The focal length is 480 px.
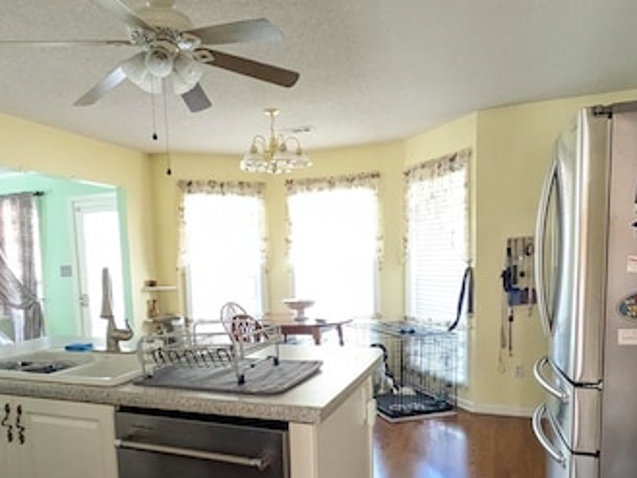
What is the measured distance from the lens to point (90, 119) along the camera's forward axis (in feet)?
12.9

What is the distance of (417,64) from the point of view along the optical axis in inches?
123

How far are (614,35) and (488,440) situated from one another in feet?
8.50

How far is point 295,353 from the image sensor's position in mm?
2022

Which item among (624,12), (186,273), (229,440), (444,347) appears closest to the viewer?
(229,440)

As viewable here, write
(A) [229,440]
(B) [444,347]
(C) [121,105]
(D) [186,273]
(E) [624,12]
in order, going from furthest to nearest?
(D) [186,273]
(B) [444,347]
(C) [121,105]
(E) [624,12]
(A) [229,440]

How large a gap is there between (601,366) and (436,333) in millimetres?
2679

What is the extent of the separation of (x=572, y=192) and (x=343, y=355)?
102 centimetres

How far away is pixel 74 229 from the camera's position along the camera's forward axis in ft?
17.9

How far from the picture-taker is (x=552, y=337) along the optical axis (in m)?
2.01

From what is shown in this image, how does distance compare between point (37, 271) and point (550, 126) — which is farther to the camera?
point (37, 271)

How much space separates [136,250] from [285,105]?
89.6 inches

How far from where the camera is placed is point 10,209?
5.71 m

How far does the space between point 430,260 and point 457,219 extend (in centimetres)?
52

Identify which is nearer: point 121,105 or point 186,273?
point 121,105

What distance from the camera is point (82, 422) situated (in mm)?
1524

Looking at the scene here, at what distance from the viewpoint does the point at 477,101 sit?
3855mm

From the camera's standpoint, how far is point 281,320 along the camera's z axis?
4.55 m

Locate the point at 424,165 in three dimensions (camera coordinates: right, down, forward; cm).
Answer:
(96, -62, 463)

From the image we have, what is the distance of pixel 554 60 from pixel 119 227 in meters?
4.15

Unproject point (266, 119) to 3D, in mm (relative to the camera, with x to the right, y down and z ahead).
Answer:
(-430, -910, 4039)

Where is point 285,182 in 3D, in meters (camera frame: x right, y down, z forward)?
(-0.37, -0.54, 5.31)

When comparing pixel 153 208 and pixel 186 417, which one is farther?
pixel 153 208
